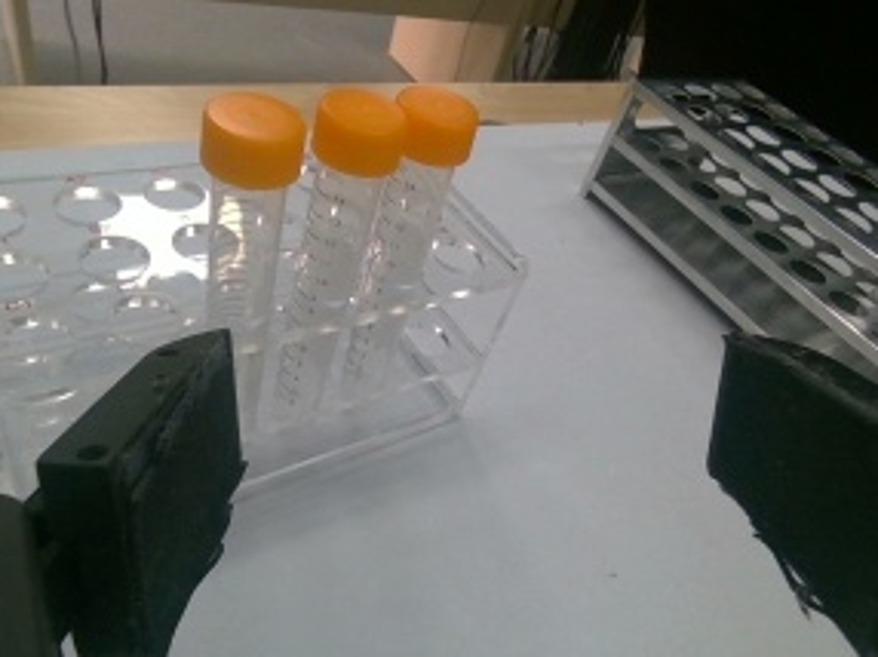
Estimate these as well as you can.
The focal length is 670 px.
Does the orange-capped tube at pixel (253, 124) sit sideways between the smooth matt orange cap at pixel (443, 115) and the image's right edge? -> No.
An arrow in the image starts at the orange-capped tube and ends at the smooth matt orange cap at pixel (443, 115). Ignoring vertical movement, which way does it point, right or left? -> Right.
